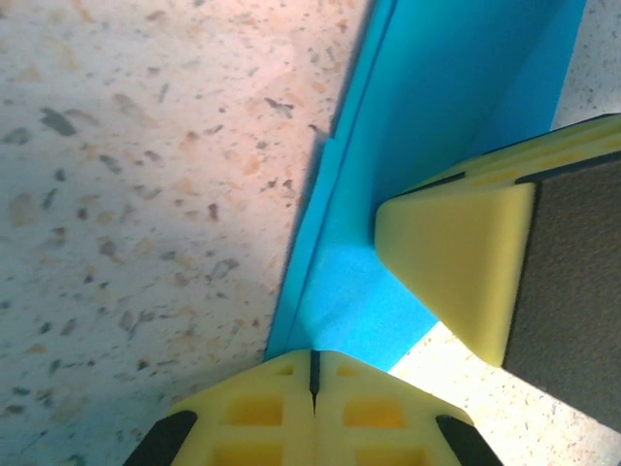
Robot, how far are your fingertips from the blue paper sheet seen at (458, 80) in mm? Answer: 89mm
